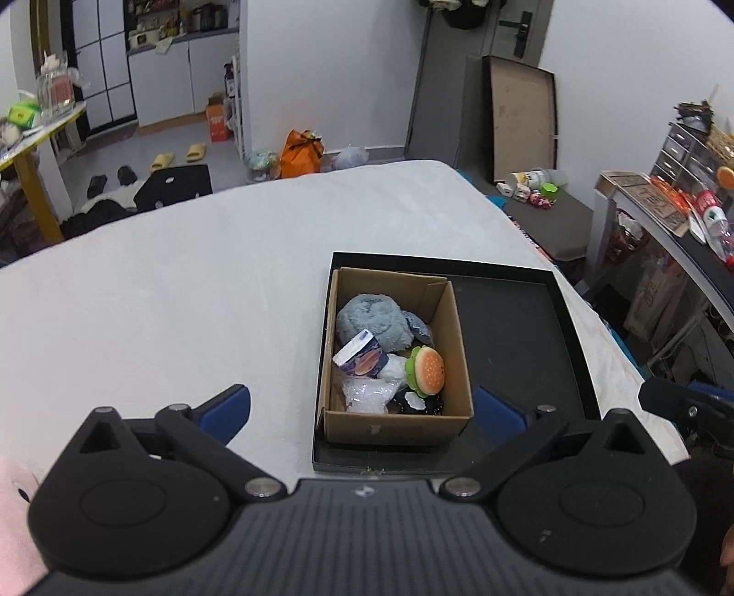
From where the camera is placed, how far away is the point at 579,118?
0.774 metres

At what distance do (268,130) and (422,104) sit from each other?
2.475ft

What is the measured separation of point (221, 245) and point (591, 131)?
1038 mm

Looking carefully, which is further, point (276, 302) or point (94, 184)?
point (94, 184)

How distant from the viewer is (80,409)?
1.082 feet

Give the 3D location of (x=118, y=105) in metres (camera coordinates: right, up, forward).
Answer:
(-1.962, 1.618, 1.861)

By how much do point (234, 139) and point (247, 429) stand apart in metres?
1.793

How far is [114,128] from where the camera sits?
1957 mm

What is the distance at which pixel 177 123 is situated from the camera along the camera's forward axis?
1.919 m

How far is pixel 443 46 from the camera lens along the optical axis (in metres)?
1.162

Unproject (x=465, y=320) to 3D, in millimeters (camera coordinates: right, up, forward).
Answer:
(148, -20, 477)

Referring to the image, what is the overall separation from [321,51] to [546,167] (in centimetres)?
101.8

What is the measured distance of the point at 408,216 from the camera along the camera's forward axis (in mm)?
637

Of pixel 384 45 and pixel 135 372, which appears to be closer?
pixel 135 372

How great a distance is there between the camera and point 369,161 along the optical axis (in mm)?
1652

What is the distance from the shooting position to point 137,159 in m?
1.622

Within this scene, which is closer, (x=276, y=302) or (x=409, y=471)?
(x=409, y=471)

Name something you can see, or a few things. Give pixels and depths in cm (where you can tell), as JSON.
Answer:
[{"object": "small purple-and-white pack", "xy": [360, 359], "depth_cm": 33.9}, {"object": "clear plastic bag", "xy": [369, 397]}, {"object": "white bed", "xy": [184, 298], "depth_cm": 46.5}, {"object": "black tray", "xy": [514, 330], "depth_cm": 47.3}, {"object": "burger toy", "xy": [428, 370], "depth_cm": 35.7}, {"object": "grey plush", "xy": [374, 321], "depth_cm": 37.2}]
